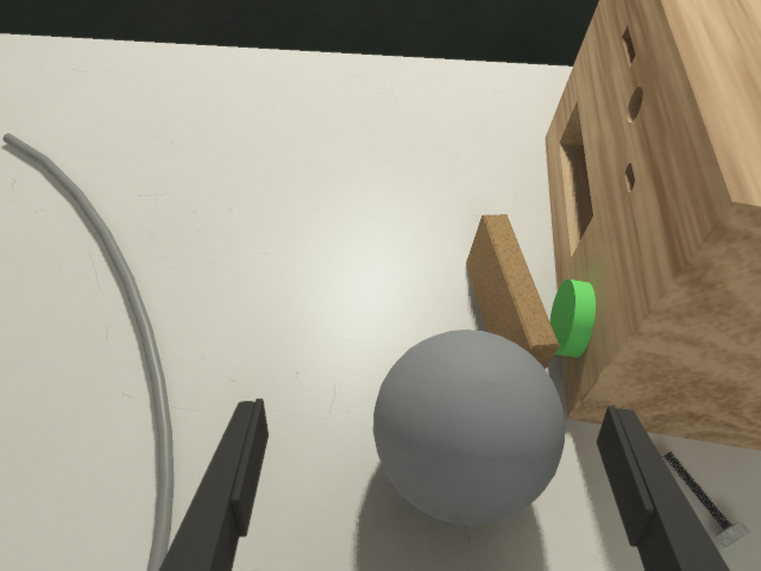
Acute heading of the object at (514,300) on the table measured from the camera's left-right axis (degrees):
81
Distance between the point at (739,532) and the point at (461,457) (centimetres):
10.4
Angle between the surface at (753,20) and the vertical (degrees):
90
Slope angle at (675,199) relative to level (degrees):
90
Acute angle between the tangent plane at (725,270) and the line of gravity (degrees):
0
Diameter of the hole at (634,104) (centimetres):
1.2
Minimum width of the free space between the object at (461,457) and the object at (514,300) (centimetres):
0.8
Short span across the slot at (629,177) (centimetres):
0.5
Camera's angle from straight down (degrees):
39
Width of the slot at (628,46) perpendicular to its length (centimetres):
0.5
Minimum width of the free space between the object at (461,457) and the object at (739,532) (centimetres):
5.0
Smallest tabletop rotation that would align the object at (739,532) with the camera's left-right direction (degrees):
62
